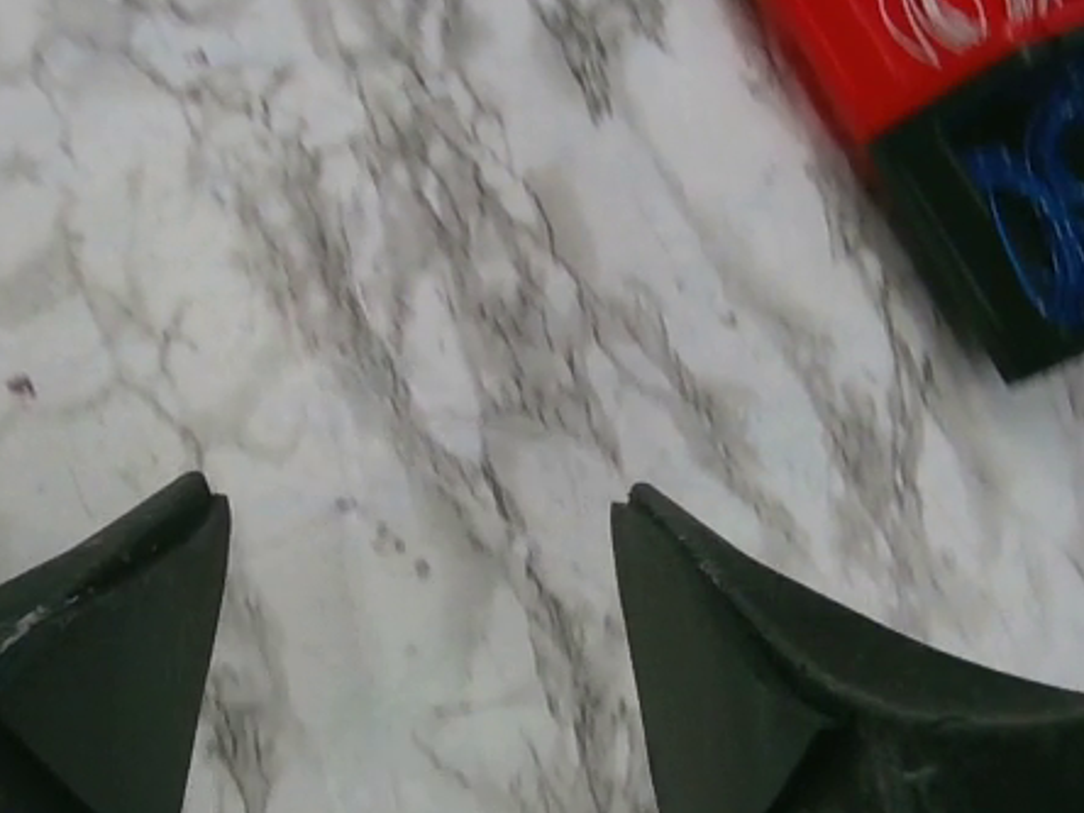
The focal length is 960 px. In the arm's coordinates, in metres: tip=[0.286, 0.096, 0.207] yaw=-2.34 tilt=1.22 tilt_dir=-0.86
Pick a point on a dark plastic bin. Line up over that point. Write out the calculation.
Dark plastic bin: at (921, 184)
Where the gripper would land: (319, 629)
Error right in the image ≈ 0.242 m
Error up in the image ≈ 0.179 m
Image right, in the arm's axes = (cos(yaw), sin(yaw)) = (cos(-2.34), sin(-2.34)) = (-0.696, -0.718)
Image up, in the arm's axes = (-sin(yaw), cos(yaw)) = (0.718, -0.696)
Move = error right × image right + error up × image up = 0.242 × (-0.696, -0.718) + 0.179 × (0.718, -0.696) = (-0.040, -0.298) m
Target = tip + move = (0.286, 0.096) + (-0.040, -0.298) = (0.246, -0.202) m
Distance to move = √((-0.040)² + (-0.298)²) = 0.301 m
Lined up before moving (within 0.02 m)? 0.301 ≥ 0.02, so no
